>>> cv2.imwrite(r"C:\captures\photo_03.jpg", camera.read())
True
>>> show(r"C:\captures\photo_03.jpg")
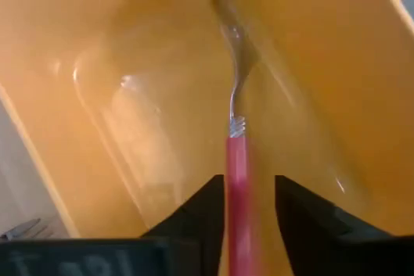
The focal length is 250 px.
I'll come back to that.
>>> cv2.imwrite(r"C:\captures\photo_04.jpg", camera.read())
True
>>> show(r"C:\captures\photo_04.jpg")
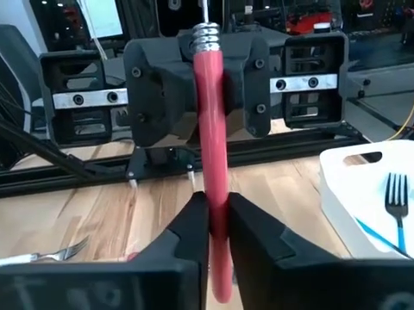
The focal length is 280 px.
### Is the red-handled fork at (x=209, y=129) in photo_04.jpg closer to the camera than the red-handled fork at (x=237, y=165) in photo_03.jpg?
Yes.

